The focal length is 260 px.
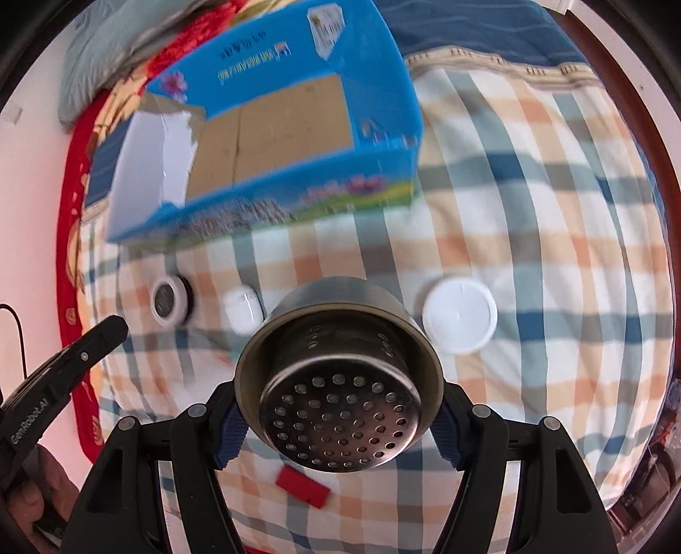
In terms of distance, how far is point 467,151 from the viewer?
270 mm

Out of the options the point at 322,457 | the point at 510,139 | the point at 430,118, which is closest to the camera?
the point at 322,457

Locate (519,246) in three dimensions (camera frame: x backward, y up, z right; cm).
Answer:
(-25.9, 5.0, 21.9)

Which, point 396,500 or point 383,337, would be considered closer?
point 383,337

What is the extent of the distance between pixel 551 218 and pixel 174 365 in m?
0.616

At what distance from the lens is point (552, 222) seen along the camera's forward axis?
23.5 cm

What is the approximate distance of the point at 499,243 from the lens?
0.893 feet

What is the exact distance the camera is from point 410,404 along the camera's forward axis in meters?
0.077

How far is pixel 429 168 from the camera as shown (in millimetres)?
292

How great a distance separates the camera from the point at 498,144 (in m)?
0.251

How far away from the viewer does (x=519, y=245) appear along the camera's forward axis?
260 millimetres

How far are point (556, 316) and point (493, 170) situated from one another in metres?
0.198

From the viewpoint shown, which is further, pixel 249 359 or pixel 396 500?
pixel 396 500

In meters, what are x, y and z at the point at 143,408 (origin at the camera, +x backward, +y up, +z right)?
(-0.415, -0.264, -0.430)

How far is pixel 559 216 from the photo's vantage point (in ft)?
0.764

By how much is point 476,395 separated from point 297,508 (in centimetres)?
35.5

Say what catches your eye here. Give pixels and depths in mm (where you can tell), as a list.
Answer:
- perforated steel strainer cup (340, 383): 75 mm
- checked cloth (553, 212): 235 mm
- white lid (460, 315)

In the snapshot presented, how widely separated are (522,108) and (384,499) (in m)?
0.606
